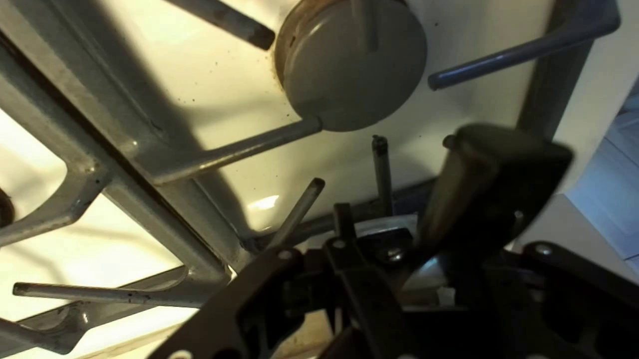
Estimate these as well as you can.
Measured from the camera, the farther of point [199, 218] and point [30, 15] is point [199, 218].
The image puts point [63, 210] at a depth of 15.3 centimetres.
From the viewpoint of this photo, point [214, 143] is 21.2 centimetres away.
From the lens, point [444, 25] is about 18.8 centimetres away.
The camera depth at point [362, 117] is 18.4 centimetres.
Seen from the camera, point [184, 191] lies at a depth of 18.8 centimetres.
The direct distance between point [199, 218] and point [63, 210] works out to 6.6 centimetres.
